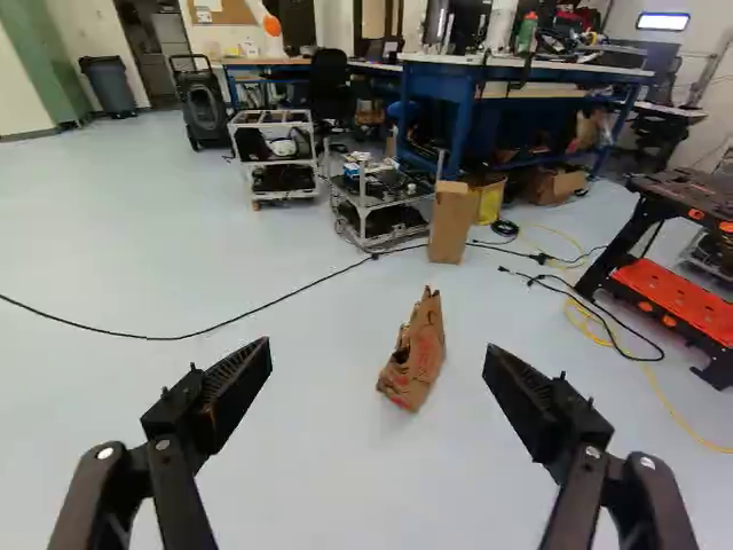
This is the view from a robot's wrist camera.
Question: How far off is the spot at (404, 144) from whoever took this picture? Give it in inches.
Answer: 81.7 inches

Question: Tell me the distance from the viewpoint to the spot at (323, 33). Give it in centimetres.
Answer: 523.1 centimetres

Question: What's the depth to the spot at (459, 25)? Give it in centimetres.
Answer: 190.9 centimetres

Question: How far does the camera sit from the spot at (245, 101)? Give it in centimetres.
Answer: 332.0 centimetres

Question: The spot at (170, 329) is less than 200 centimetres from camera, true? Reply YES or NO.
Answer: YES

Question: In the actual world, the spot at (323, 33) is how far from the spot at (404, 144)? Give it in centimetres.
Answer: 515.4 centimetres

